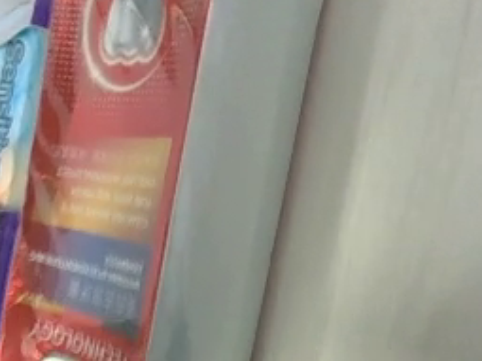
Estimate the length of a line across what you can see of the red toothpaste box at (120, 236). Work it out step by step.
Actual size ≈ 6.3 cm
Edge pixels: (21, 221), (269, 260)
Apparent size = √((269 - 21)² + (260 - 221)²) = 251 px
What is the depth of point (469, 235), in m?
0.15
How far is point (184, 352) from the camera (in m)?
0.16
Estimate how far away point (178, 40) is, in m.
0.15
